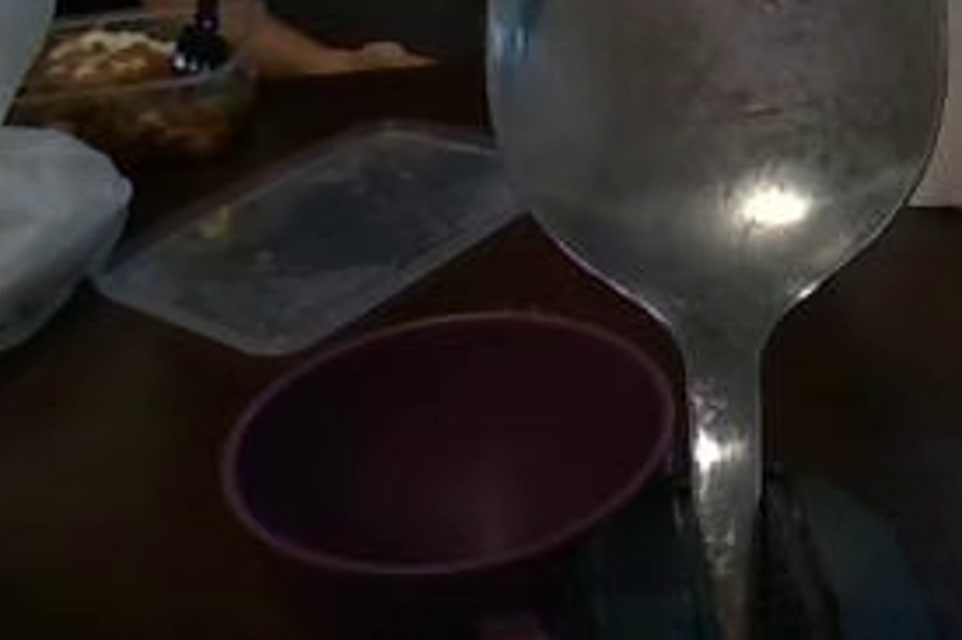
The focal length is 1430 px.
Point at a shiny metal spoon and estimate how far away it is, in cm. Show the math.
Position in the image: (718, 68)
Opposite edges: (522, 188), (911, 188)
Size in the image = 911 - 522 = 389 px
True size ≈ 3.4 cm
Depth = focal length × true size / size in the image = 1430 × 3.4 / 389 = 12.5 cm
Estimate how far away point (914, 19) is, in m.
0.123
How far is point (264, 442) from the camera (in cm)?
29.5
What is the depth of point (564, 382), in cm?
32.8
